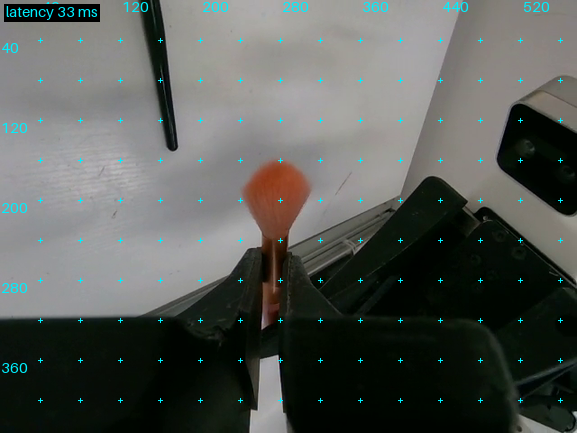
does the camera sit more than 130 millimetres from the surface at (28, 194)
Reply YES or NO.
YES
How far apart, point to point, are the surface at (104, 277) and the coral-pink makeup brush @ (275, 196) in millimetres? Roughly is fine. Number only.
208
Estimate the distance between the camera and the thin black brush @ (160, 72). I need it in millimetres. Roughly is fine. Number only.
232
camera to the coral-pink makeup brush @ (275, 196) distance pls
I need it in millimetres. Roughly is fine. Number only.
127
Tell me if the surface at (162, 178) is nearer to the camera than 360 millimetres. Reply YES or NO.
YES
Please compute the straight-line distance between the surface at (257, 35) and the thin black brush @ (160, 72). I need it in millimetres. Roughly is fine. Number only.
93
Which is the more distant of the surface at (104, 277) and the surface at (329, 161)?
surface at (329, 161)
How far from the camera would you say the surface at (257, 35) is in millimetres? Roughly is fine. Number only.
283
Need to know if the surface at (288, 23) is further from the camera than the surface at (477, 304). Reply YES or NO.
YES
